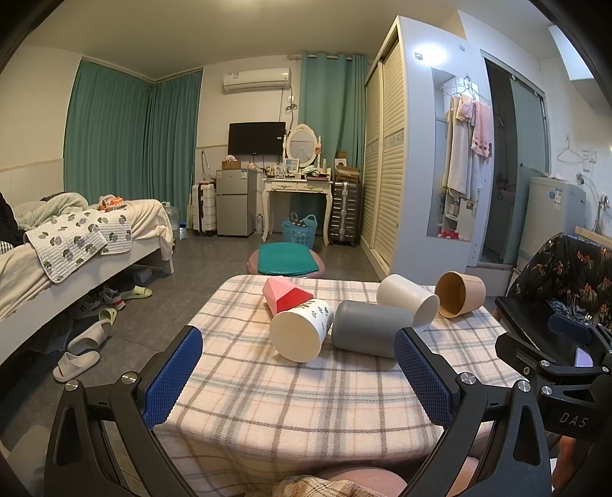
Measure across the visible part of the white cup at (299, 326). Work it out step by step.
Physical span ~ 6.7 cm
Endpoints: (274, 316), (324, 337)
Apparent span = sqrt((324 - 274)**2 + (337 - 316)**2) = 54 px
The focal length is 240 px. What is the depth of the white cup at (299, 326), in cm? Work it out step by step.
Distance = focal length * physical span / apparent span = 240 * 6.7 / 54 = 29.8 cm
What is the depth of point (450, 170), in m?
1.157
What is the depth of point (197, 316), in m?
0.369
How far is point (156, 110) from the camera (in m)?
2.590
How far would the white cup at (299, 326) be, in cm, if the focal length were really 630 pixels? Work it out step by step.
Distance = focal length * physical span / apparent span = 630 * 6.7 / 54 = 78.2 cm
